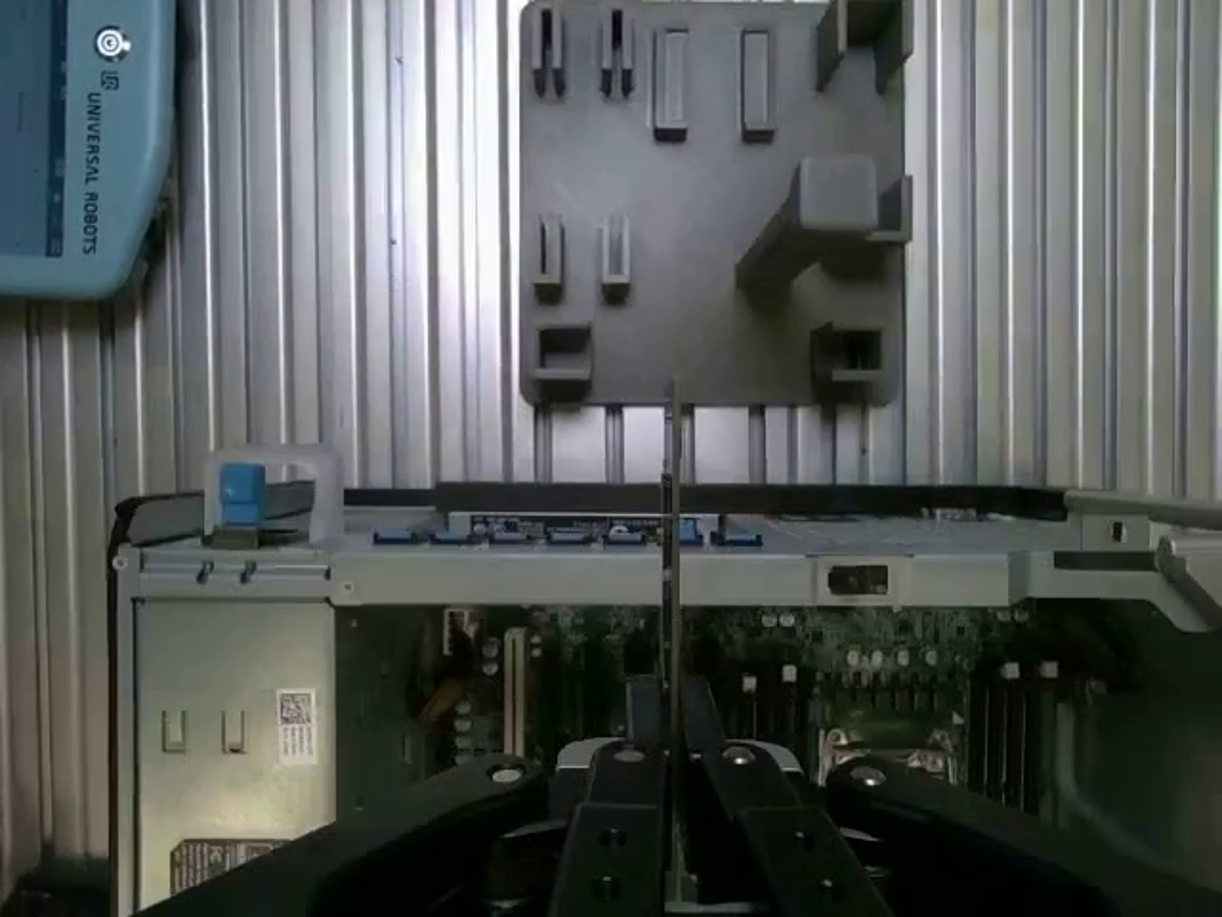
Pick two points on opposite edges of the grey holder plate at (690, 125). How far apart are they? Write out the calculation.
Real size ≈ 19.7 cm
Opposite edges: (522, 202), (907, 202)
Size in the image = 907 − 522 = 385 px
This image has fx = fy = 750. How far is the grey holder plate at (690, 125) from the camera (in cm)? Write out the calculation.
Depth = focal length × real size / size in the image = 750 × 19.7 / 385 = 38.4 cm
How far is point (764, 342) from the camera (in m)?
0.406
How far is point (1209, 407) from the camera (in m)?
0.419
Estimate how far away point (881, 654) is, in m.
0.389
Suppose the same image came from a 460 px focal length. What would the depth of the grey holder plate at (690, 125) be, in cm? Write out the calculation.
Depth = focal length × real size / size in the image = 460 × 19.7 / 385 = 23.5 cm
